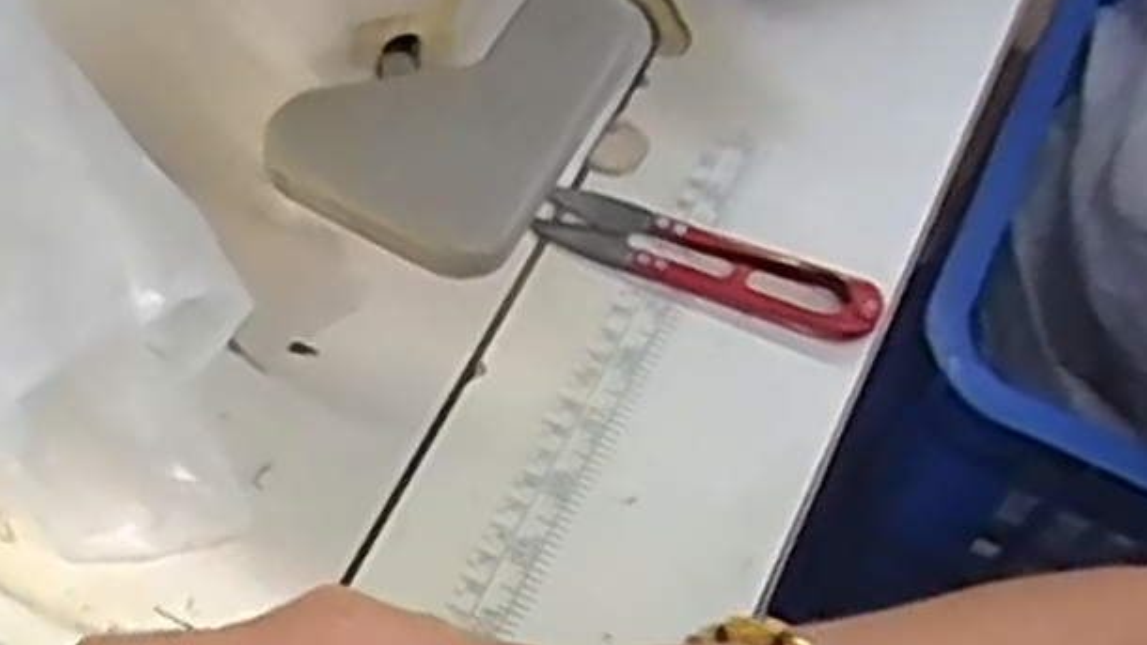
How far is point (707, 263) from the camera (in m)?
0.482
